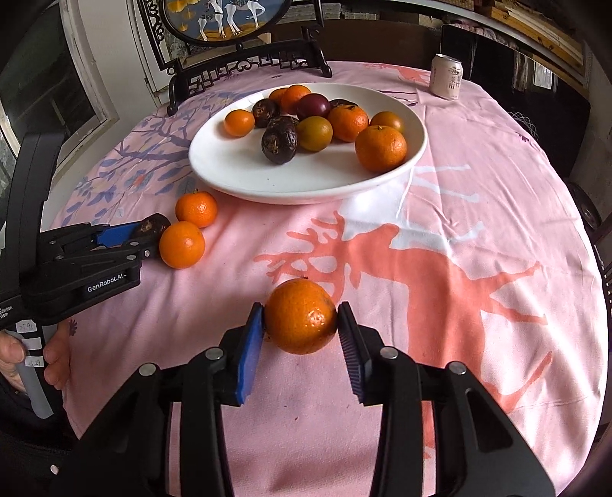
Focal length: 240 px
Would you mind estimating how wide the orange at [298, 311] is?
3.4 cm
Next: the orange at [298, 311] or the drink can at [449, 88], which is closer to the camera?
the orange
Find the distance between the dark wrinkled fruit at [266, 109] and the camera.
24.8 cm
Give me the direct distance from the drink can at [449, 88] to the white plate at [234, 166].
41.3 cm
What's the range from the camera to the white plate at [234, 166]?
22.4 cm
